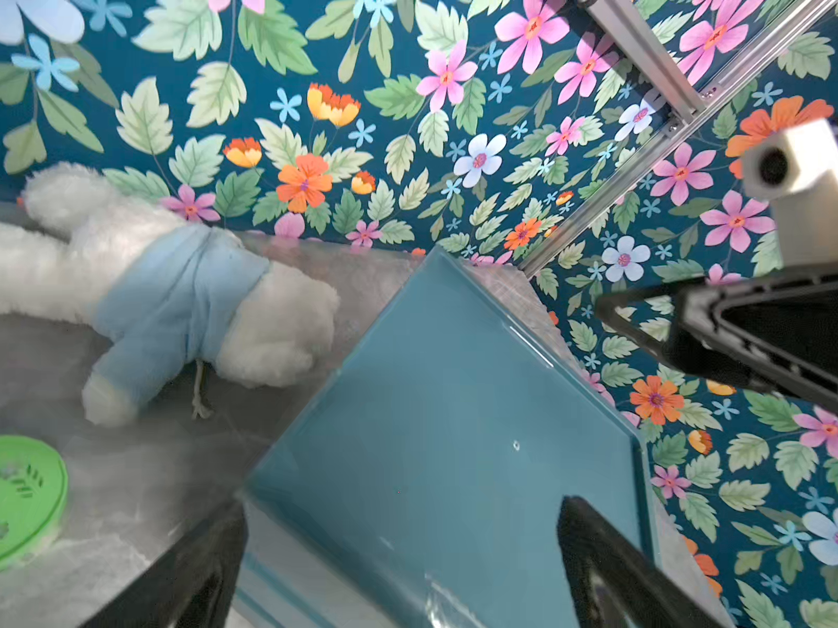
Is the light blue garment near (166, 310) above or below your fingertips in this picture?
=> Above
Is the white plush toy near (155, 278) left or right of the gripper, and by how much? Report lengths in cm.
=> 19.7 cm to the left
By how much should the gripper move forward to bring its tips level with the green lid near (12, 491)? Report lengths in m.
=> 0.073 m
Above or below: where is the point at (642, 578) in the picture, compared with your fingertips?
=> Below
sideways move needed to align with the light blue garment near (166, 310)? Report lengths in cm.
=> 19.1 cm to the left
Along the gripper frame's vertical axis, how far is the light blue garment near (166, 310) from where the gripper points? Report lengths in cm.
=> 3.2 cm down
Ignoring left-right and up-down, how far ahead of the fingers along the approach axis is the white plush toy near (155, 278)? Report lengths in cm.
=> 19.3 cm
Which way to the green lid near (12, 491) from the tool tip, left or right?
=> Left
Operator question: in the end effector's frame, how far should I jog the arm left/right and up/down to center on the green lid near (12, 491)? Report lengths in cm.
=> 22.8 cm to the left and 8.6 cm down
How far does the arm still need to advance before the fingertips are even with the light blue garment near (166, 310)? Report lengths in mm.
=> 186 mm
